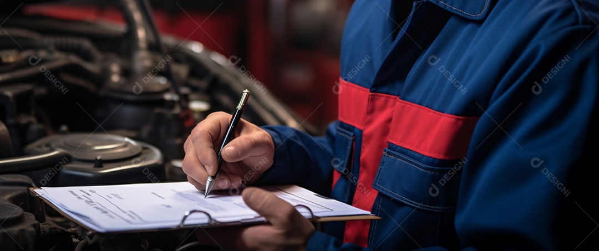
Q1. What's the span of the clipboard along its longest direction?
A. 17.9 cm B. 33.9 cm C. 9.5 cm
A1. B

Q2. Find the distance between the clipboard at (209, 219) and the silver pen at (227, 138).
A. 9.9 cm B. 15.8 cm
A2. B

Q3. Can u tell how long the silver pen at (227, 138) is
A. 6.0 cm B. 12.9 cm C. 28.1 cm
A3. B

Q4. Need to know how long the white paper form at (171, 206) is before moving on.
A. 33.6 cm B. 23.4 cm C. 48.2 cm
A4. A

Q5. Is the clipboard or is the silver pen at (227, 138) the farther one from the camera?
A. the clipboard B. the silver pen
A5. B

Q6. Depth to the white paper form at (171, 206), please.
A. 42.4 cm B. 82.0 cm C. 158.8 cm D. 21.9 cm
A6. B

